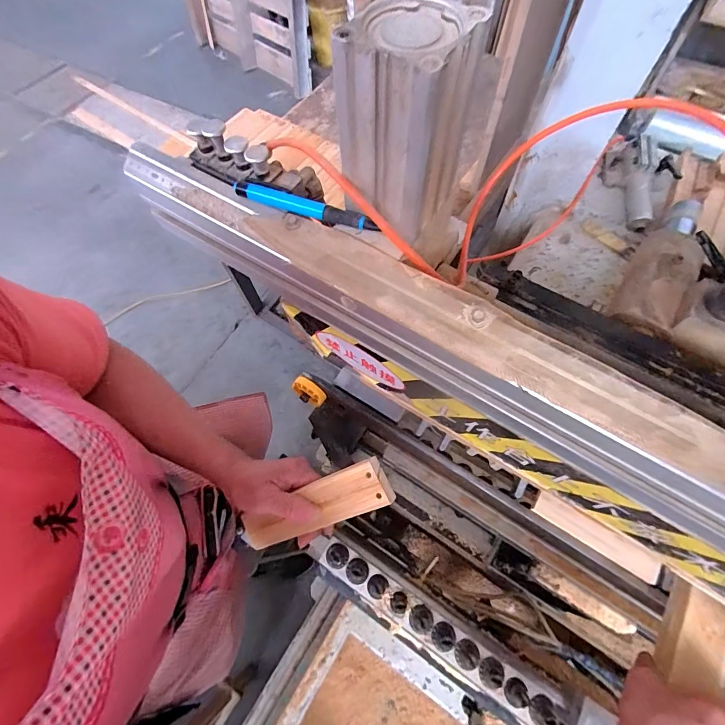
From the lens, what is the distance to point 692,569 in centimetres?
33.0

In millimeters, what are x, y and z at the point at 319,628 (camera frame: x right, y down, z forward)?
(-99, 618, 946)

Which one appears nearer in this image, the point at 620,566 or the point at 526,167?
the point at 620,566

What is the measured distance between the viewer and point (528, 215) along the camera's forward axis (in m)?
0.79

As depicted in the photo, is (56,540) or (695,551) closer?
(56,540)

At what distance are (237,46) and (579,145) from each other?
234.1 centimetres

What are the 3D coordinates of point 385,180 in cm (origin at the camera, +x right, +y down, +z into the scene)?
(1.6, -12.4, 25.9)

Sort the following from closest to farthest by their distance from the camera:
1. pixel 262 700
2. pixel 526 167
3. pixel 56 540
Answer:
pixel 56 540 → pixel 526 167 → pixel 262 700

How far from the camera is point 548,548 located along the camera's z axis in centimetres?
54.8

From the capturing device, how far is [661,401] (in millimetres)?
234

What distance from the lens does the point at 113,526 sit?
0.24 metres

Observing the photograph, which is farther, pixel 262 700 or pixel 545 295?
pixel 262 700

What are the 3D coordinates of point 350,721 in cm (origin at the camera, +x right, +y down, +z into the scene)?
(-3.1, 95.6, 109.3)

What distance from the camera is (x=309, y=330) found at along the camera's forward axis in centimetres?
39.7

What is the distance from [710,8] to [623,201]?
1.83m

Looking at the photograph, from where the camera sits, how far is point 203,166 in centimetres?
32.3

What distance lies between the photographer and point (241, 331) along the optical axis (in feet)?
5.12

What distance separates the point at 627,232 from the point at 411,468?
587 millimetres

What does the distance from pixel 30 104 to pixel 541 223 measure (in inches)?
89.06

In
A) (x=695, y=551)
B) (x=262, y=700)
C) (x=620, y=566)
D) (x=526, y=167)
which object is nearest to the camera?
(x=695, y=551)

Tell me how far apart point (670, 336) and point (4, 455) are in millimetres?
624

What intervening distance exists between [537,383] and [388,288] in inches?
4.61

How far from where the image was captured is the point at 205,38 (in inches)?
82.65
